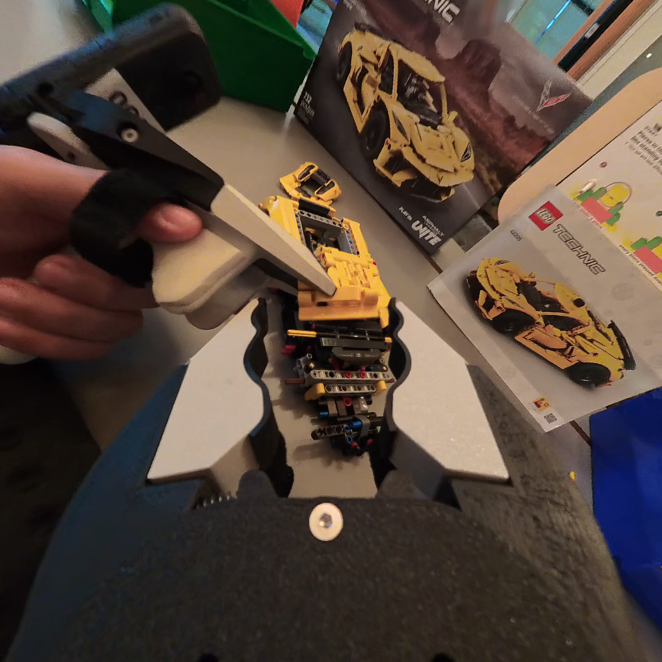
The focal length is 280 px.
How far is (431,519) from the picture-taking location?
50mm

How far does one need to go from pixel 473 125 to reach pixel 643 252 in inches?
10.79

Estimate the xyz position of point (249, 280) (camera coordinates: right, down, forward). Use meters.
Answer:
(-0.045, -0.028, 0.152)

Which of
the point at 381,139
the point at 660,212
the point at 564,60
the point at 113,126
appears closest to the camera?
the point at 113,126

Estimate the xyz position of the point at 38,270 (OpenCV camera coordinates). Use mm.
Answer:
(-121, -25, 115)

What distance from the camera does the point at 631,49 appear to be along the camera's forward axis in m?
2.340

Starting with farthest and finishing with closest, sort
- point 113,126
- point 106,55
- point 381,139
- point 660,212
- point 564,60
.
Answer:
1. point 564,60
2. point 381,139
3. point 660,212
4. point 106,55
5. point 113,126

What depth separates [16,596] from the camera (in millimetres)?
107

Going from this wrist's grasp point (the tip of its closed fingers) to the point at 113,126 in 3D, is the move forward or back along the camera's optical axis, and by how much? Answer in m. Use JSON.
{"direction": "back", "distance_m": 0.049}

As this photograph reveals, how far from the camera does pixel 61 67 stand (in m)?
0.136

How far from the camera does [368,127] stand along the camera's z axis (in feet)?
1.555

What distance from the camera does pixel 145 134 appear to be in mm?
106

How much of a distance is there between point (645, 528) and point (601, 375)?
0.542 feet

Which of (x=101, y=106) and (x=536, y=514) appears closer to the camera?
(x=536, y=514)

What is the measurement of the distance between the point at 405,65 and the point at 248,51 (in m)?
0.232

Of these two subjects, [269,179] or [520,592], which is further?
[269,179]

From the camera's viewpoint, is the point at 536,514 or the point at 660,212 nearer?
the point at 536,514

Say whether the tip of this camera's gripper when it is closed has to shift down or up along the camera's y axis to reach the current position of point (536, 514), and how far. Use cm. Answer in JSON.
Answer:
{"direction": "down", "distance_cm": 5.1}

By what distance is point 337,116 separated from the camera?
0.493 m

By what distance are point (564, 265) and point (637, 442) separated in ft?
0.874

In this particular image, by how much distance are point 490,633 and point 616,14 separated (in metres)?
1.700

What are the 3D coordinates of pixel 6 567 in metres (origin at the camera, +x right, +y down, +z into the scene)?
(-0.127, 0.093, 0.109)

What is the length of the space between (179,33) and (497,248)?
0.384 m

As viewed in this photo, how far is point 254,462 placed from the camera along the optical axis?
71mm

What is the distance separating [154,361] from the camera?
19.3 cm

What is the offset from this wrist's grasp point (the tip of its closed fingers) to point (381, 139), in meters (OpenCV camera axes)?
(0.087, -0.309, 0.319)

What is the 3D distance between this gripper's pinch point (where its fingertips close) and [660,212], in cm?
45.3
